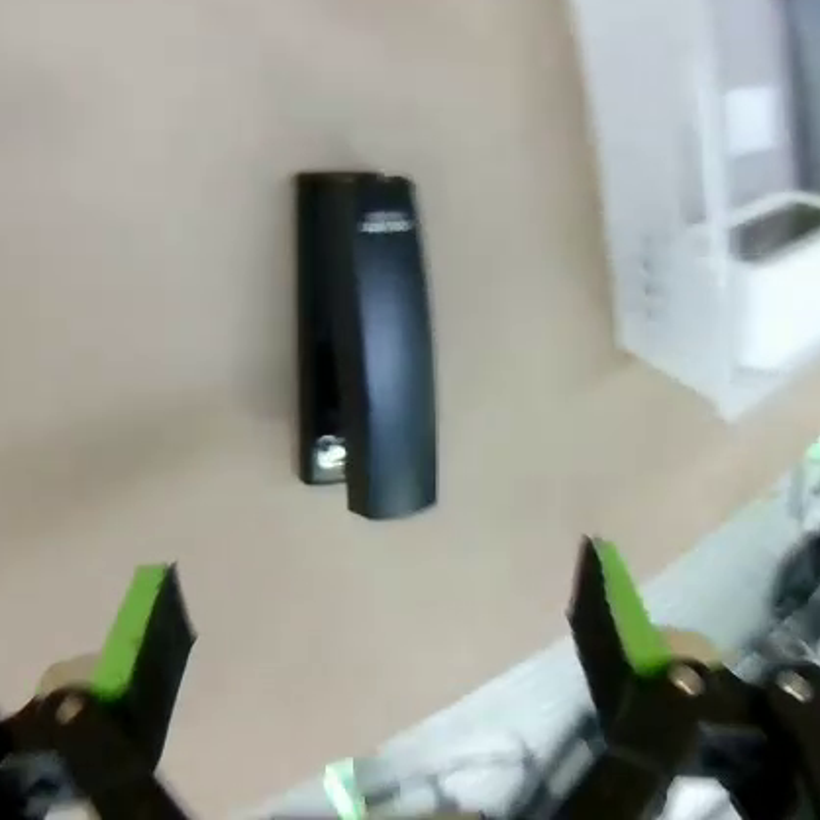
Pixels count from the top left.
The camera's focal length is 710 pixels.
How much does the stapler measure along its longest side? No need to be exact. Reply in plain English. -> Around 115 mm, longest side.
